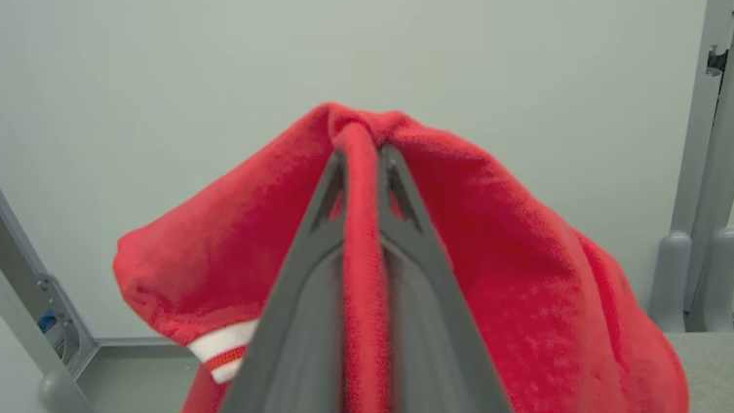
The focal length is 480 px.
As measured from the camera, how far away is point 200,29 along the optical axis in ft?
1.807

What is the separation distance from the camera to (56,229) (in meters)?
0.773

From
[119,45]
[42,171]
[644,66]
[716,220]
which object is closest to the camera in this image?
[644,66]

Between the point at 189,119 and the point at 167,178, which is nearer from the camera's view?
the point at 189,119

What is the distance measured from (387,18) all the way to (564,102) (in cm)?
23.1

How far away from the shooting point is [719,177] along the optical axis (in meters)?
0.590

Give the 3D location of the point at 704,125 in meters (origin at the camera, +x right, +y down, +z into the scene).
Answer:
(0.393, -0.094, 0.552)

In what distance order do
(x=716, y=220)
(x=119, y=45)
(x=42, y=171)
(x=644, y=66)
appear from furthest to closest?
(x=42, y=171) → (x=716, y=220) → (x=119, y=45) → (x=644, y=66)

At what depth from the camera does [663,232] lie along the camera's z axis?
2.116 feet

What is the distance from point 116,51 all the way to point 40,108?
166mm

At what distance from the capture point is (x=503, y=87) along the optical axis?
554mm

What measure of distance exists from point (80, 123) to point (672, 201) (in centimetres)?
79.9

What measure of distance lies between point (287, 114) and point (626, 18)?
406 millimetres

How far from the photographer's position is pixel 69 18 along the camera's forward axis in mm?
558

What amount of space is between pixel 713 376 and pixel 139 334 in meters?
0.849

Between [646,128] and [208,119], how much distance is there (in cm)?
54.7

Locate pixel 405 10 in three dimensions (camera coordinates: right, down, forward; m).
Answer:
(0.043, -0.221, 0.514)

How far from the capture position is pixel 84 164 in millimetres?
689

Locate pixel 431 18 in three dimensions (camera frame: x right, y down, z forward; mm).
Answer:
(73, -212, 516)

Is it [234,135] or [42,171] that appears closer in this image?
[234,135]

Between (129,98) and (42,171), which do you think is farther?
(42,171)

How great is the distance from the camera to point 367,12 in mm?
520

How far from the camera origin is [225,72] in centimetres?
58.1
